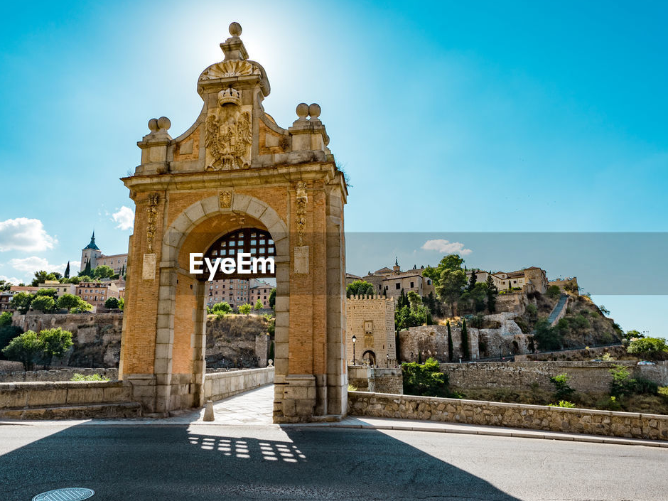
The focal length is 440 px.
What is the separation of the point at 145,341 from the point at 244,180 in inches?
219

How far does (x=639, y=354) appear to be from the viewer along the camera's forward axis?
64637 millimetres

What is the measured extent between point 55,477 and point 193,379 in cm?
899

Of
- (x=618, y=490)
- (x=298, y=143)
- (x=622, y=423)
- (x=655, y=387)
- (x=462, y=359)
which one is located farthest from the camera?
(x=462, y=359)

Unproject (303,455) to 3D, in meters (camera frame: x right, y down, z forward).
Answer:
(-0.54, 3.58, 7.52)

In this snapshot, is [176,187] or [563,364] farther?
[563,364]

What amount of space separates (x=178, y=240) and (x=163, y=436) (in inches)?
242

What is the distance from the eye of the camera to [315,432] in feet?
32.7

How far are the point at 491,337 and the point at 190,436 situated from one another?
2630 inches

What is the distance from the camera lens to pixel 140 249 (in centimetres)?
1319

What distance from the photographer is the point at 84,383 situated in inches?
436

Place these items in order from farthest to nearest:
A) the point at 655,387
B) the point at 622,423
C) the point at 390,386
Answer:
the point at 655,387 → the point at 390,386 → the point at 622,423

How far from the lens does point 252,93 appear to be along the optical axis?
536 inches

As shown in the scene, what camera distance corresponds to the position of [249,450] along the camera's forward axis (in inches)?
307

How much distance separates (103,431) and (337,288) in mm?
6647

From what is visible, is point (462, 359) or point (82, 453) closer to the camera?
point (82, 453)

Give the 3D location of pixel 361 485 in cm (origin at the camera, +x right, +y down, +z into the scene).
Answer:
(35, 313, 577)

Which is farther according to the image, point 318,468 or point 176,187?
point 176,187

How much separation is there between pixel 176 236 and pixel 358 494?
9891 mm

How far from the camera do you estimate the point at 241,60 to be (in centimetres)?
1399

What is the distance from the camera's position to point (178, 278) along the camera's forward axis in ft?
43.2

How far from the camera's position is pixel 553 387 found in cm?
5046

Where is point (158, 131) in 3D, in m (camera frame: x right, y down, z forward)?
(-5.75, -3.88, 13.98)
